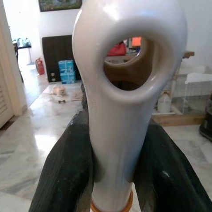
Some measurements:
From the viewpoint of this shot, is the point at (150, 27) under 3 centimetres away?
no
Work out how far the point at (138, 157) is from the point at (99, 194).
approximately 2.9 centimetres
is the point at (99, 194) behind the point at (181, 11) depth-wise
yes
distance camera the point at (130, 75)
approximately 6.5 centimetres
